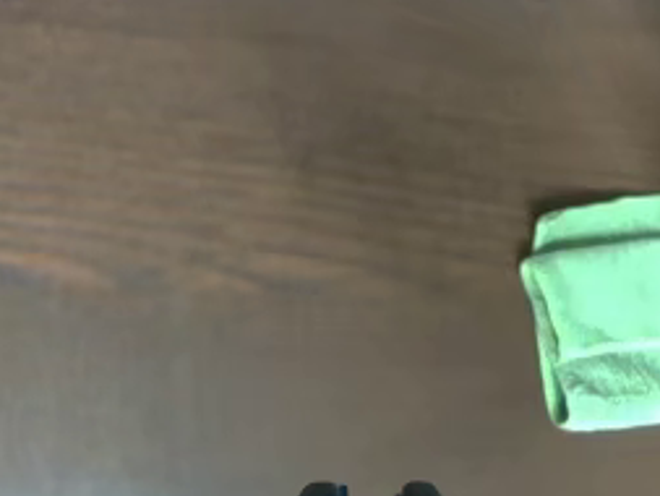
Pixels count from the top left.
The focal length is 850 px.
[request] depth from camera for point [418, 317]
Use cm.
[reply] 45.9
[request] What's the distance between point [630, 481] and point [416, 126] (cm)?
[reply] 22.7
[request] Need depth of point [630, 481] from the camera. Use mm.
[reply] 452
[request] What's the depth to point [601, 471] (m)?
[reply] 0.451
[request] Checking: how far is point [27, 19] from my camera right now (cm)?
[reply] 47.1
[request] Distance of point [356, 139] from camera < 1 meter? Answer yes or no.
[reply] Yes.
